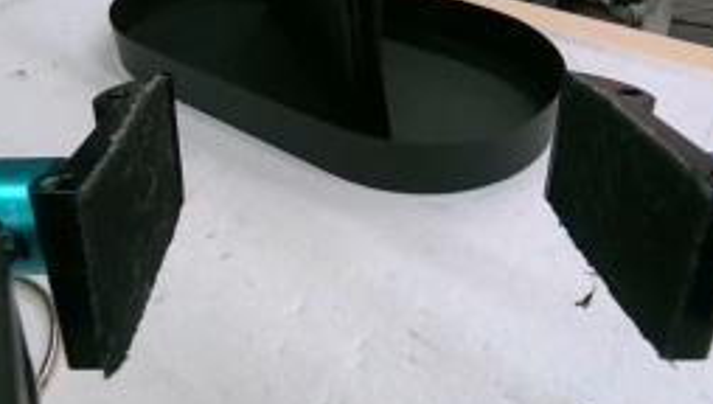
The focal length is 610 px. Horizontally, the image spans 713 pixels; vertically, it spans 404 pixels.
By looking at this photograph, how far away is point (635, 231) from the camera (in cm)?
8.8

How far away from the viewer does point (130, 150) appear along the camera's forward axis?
82mm

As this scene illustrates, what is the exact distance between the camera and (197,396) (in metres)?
0.21

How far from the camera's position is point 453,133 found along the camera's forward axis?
32.4 centimetres

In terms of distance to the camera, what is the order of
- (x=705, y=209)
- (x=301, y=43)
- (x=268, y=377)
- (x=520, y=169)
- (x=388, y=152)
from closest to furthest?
1. (x=705, y=209)
2. (x=268, y=377)
3. (x=388, y=152)
4. (x=520, y=169)
5. (x=301, y=43)

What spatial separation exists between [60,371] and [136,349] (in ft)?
0.09

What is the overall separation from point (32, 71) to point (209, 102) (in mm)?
139

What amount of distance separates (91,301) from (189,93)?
10.97 inches

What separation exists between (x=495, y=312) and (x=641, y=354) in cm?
5.1

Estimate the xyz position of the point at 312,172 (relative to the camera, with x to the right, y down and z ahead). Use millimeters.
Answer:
(-22, -15, 301)

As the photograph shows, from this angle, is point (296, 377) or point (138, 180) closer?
point (138, 180)

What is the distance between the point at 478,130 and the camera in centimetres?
32.8

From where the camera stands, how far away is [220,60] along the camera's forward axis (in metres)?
0.38

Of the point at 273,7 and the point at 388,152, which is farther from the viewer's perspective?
the point at 273,7

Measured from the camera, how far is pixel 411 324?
0.773 feet

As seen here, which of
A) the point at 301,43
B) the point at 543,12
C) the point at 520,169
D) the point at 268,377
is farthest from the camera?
the point at 543,12

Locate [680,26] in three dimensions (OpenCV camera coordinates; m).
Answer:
(0.942, -0.514, 1.795)

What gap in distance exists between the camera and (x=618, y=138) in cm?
9.1

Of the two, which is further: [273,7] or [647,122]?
[273,7]

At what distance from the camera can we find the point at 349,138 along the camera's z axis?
27.7cm

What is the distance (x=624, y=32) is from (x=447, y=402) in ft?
1.15

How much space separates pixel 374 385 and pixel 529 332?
62mm

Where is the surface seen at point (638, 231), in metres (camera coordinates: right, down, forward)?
(0.038, 0.004, 0.087)
